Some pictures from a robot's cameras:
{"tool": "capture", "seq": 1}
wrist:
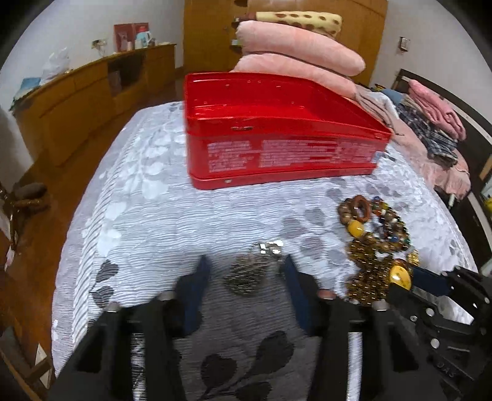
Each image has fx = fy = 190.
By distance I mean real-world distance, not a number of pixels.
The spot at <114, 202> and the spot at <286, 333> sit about 0.18 m from each other.
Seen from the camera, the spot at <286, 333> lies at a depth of 0.10 m.
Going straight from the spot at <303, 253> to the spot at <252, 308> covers 0.06 m.
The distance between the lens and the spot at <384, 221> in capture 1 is 0.16 m.
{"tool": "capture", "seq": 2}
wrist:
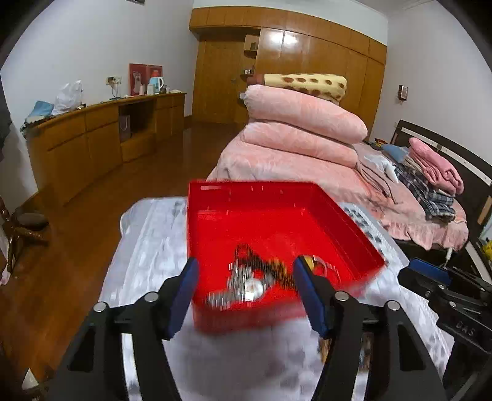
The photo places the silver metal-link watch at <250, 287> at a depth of 0.22 m.
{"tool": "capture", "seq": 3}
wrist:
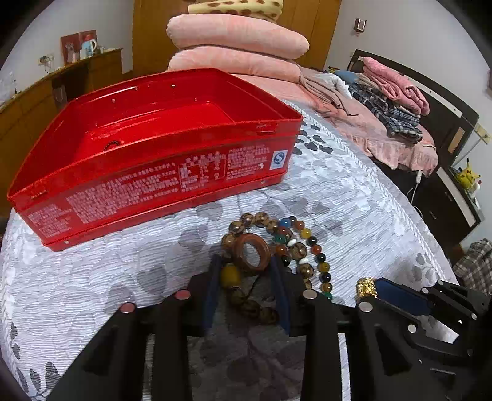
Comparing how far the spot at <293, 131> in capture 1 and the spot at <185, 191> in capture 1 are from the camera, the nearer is the spot at <293, 131> in capture 1.
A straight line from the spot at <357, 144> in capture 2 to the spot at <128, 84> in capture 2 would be 2.71 m long.
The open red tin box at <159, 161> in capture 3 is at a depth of 0.10 m.
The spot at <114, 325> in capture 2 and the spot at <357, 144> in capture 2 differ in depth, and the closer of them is the spot at <114, 325> in capture 2.
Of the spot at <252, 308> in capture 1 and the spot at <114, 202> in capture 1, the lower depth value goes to the spot at <252, 308> in capture 1.
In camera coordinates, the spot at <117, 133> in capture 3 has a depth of 0.21 m.
